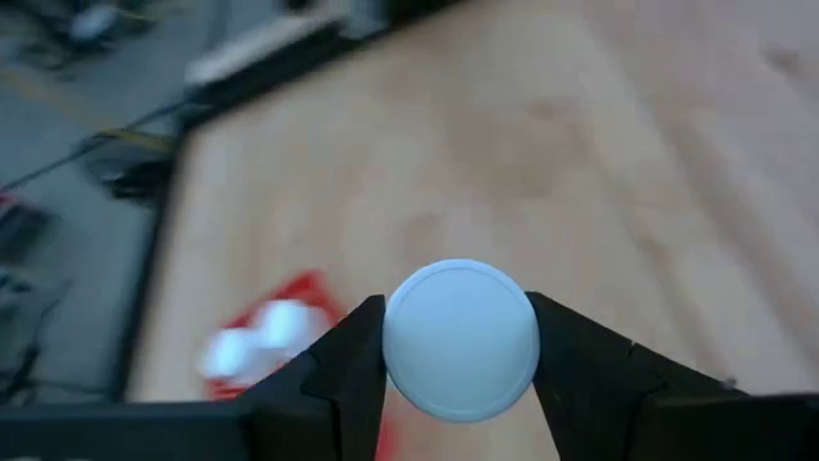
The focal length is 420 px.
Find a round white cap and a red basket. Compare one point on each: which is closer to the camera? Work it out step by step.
Round white cap: at (462, 337), depth ≈ 8.5 cm
Red basket: at (305, 288), depth ≈ 32.1 cm
Comparison: 8.5 < 32.1
Answer: round white cap
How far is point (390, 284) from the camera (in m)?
0.348
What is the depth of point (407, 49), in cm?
49.0
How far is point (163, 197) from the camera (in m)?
0.536
